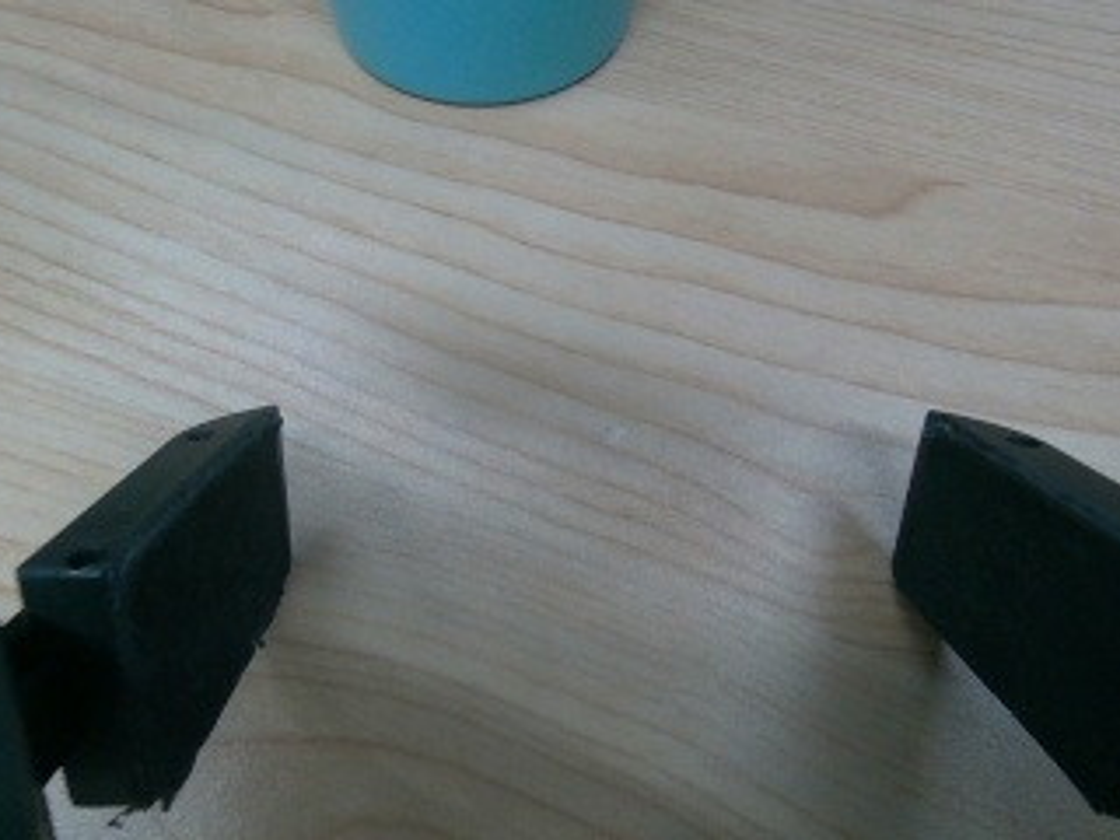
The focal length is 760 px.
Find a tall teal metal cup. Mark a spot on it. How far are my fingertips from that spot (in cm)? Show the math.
Where the fingertips would meet: at (577, 463), depth: about 11.2 cm
Tall teal metal cup: at (460, 50), depth: about 13.1 cm
Forward = object depth - fingertip depth = 13.1 - 11.2 = 1.9 cm
Right of the fingertips: about -1.9 cm
Down from the fingertips: about -7.0 cm
Distance = sqrt(forward^2 + right^2 + down^2) = sqrt(1.9^2 + (-1.9)^2 + (-7.0)^2) = 7.5 cm
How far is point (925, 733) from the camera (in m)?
0.092
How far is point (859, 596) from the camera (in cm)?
10.0
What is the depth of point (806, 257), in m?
0.125
